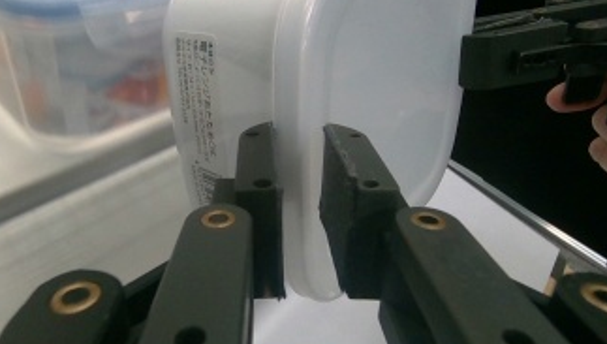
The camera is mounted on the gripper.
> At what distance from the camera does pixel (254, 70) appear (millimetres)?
124
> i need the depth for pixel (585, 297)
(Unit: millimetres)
64
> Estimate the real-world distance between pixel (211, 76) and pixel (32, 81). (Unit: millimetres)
61
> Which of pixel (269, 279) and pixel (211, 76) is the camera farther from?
pixel (211, 76)
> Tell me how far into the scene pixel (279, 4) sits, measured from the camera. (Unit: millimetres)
114
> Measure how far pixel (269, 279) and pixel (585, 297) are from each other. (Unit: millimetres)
54
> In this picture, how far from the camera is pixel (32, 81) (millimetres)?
133
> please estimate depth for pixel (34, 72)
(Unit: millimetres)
129
